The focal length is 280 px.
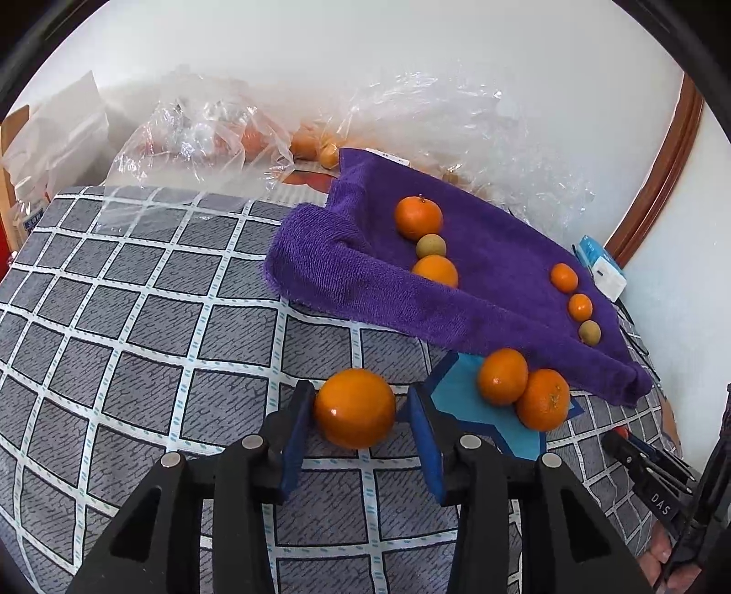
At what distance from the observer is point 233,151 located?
199 millimetres

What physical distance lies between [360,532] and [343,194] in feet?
0.653

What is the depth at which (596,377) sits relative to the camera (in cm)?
17.7

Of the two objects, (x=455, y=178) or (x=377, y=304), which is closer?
(x=377, y=304)

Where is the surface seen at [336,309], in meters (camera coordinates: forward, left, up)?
(0.156, 0.014, 0.004)

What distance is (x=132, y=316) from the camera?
113 mm

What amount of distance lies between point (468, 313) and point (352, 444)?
3.75 inches

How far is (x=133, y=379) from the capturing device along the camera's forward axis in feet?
0.313

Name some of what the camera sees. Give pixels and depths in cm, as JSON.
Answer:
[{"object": "large orange", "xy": [354, 414], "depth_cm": 10.1}, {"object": "grey checked bedspread", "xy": [137, 297], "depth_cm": 12.1}]

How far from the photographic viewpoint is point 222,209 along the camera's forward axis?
0.592ft

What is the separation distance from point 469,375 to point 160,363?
17.1 cm

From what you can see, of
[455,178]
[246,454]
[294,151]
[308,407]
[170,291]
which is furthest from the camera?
[455,178]

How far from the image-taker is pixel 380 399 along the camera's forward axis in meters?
0.106

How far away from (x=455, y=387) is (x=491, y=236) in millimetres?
230

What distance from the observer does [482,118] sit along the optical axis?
1.010 ft

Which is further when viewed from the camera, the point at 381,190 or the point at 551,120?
the point at 551,120

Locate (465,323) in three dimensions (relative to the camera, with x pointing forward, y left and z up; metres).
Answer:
(0.153, -0.060, -0.004)

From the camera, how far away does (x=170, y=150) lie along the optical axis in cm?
17.4
